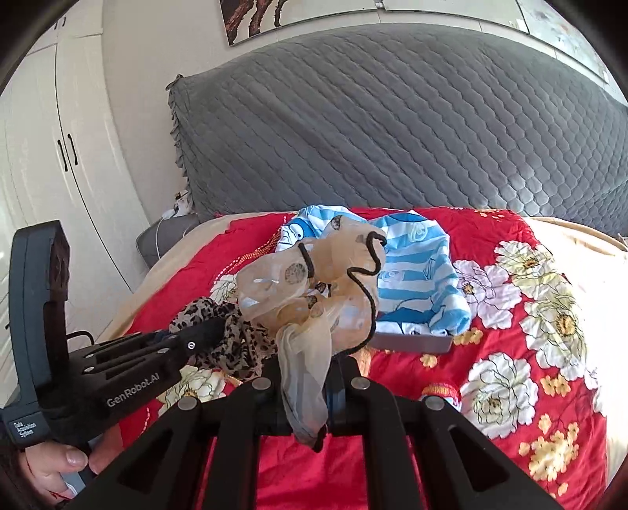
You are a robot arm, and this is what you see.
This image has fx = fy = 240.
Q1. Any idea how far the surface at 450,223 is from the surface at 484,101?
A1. Approximately 39.2 centimeters.

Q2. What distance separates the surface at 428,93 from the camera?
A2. Approximately 44.4 centimeters.

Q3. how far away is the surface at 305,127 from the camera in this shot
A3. Approximately 59.9 centimeters.

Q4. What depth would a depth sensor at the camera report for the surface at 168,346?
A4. Approximately 11.8 centimeters.

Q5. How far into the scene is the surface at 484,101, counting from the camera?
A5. Approximately 39.2 centimeters.

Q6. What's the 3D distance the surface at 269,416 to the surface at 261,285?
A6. Approximately 5.4 centimeters.

